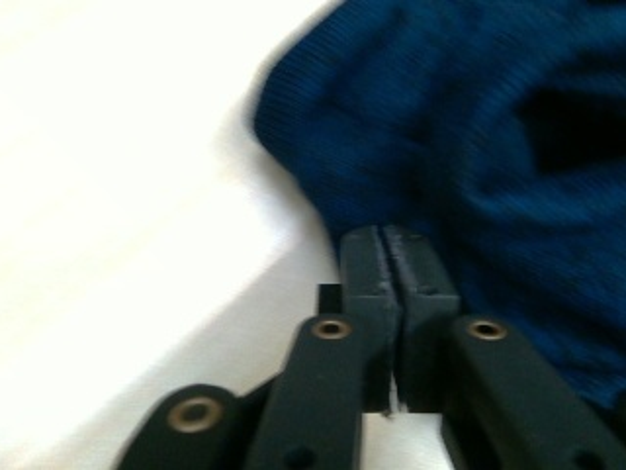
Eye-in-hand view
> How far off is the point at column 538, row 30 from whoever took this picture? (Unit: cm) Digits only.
10.3
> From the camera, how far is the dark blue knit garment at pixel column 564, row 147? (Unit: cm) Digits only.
11.1
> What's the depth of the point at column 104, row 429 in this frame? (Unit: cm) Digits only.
11.4
